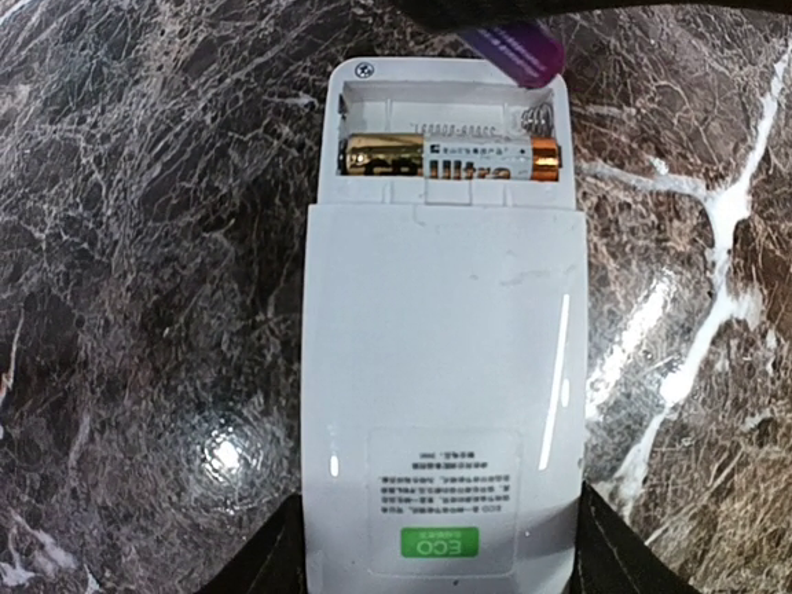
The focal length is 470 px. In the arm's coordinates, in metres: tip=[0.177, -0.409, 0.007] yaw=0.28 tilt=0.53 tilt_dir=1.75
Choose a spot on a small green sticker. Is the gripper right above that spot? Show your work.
Small green sticker: pixel (420, 542)
Going straight down, the gripper lands at: (439, 515)
Offset right in the picture ≈ -0.005 m
Offset up in the picture ≈ 0.001 m
Picture right, in the arm's axes = (cos(yaw), sin(yaw)) = (cos(0.28), sin(0.28)) = (0.961, 0.276)
Picture up, in the arm's axes = (-sin(yaw), cos(yaw)) = (-0.276, 0.961)
Move = offset right × picture right + offset up × picture up = -0.005 × (0.961, 0.276) + 0.001 × (-0.276, 0.961) = (-0.005, 0.000) m
Goal = tip + move = (0.177, -0.409) + (-0.005, 0.000) = (0.172, -0.409) m
Distance to move = √((-0.005)² + 0.000²) = 0.005 m
Lined up (within 0.02 m)? 0.005 < 0.02, so yes
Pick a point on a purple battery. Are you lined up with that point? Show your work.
Purple battery: pixel (524, 50)
Going straight down, the gripper lands at: (439, 515)
Offset right in the picture ≈ 0.011 m
Offset up in the picture ≈ 0.081 m
Picture right, in the arm's axes = (cos(yaw), sin(yaw)) = (cos(0.28), sin(0.28)) = (0.961, 0.276)
Picture up, in the arm's axes = (-sin(yaw), cos(yaw)) = (-0.276, 0.961)
Move = offset right × picture right + offset up × picture up = 0.011 × (0.961, 0.276) + 0.081 × (-0.276, 0.961) = (-0.012, 0.081) m
Goal = tip + move = (0.177, -0.409) + (-0.012, 0.081) = (0.165, -0.328) m
Distance to move = √((-0.012)² + 0.081²) = 0.082 m
Lined up (within 0.02 m)? 0.082 ≥ 0.02, so no
